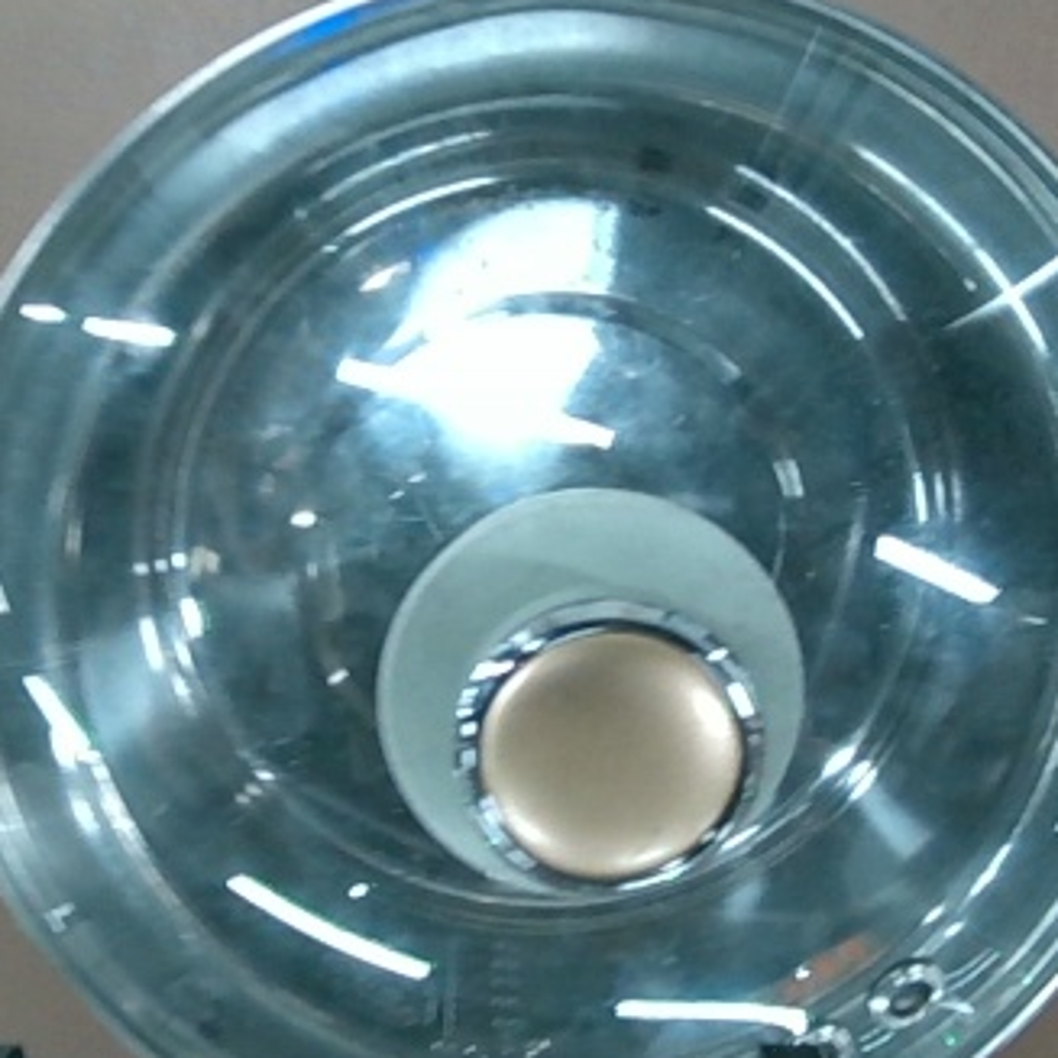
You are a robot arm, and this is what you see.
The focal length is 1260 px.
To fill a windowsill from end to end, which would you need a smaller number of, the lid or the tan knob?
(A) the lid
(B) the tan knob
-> A
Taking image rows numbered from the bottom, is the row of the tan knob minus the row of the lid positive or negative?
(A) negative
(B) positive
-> A
